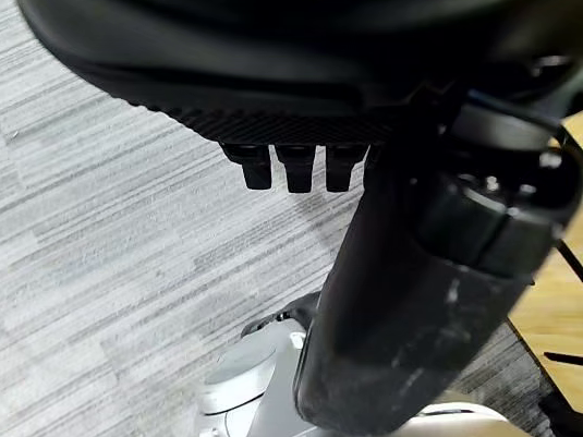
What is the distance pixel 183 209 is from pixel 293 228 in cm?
22.1

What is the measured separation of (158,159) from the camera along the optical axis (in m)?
0.715

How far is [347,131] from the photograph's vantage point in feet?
0.245

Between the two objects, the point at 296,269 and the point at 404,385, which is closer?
the point at 404,385

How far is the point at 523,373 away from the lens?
1.922 ft

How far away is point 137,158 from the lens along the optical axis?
0.716 m

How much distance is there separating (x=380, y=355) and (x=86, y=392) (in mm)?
693

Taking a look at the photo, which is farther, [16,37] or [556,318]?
[16,37]

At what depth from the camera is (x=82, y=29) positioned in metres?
0.046

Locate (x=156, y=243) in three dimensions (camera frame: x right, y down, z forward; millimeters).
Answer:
(-256, 49, 661)

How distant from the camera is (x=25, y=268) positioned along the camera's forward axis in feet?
2.134

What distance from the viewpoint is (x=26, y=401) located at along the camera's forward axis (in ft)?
1.921

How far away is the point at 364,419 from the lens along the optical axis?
8.0cm

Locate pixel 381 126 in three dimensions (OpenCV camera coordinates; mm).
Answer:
(20, -20, 71)

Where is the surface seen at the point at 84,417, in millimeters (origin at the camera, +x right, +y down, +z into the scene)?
(-347, 337, 576)

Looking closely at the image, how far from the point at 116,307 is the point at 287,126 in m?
0.659

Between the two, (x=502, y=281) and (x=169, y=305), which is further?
(x=169, y=305)

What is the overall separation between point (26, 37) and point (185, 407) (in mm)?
867

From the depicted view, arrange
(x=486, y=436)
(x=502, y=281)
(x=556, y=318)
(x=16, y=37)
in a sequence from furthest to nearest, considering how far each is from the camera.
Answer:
(x=16, y=37) > (x=556, y=318) > (x=486, y=436) > (x=502, y=281)

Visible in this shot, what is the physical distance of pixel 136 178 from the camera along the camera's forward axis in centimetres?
70.2

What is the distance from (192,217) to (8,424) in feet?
1.498

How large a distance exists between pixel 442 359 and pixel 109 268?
2.282 feet

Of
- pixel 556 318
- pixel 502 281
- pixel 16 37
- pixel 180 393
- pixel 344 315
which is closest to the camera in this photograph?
pixel 502 281
